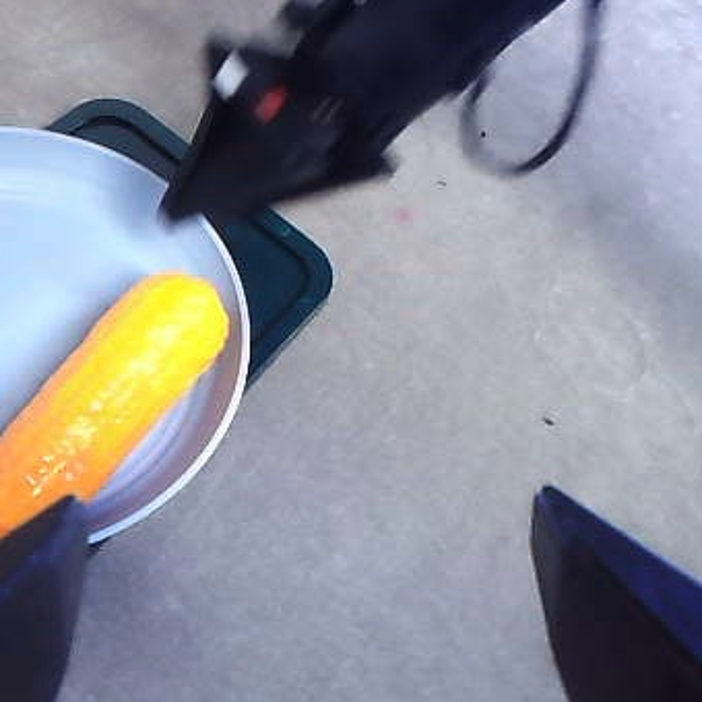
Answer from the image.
What distance along the pointing axis separates the jaws from the corn?
A) 8.4 inches
B) 5.0 inches
A) 8.4 inches
Gripper needs to go left or right to reach the corn?
A) right
B) left
B) left
